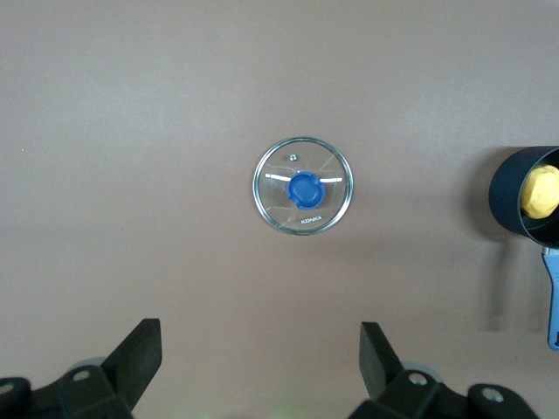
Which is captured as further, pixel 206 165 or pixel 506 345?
pixel 506 345

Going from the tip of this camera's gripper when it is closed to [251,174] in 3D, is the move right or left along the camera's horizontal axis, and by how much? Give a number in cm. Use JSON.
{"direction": "left", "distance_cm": 4.4}

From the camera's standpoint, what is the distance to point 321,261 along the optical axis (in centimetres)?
62.1

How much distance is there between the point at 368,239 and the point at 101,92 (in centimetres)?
52.3

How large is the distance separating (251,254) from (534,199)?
48.7 cm

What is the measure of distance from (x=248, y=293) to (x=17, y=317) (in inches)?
17.01

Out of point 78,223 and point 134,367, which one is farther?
point 78,223

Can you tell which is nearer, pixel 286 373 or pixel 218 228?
pixel 218 228

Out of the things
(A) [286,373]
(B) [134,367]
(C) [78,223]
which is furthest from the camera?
(A) [286,373]

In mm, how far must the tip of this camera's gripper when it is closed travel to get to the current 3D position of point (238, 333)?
510

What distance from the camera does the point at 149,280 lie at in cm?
61.8

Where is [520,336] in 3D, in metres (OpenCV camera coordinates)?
(0.467, 0.242, 0.659)

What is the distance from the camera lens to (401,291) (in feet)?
2.08

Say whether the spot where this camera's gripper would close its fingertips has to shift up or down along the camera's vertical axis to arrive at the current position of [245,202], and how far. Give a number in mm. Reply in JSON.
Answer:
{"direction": "up", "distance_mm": 80}

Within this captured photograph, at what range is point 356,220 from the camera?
610 millimetres

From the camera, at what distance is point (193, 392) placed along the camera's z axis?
2.169 ft

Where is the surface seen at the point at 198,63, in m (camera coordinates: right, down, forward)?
(-0.138, -0.247, 0.555)

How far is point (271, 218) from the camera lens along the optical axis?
1.982 feet

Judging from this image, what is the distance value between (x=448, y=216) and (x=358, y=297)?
22.2cm

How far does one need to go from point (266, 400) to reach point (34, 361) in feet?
1.48

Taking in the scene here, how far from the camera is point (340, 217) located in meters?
0.61

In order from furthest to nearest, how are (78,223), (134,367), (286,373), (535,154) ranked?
(286,373), (78,223), (535,154), (134,367)

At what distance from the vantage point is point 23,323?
2.052 feet

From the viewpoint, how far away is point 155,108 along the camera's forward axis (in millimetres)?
566

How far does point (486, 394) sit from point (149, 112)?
591mm

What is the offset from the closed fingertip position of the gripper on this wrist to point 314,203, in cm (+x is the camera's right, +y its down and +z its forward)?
(6.4, -7.8, 39.1)

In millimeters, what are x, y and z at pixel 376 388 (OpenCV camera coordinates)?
(35, 64, 124)
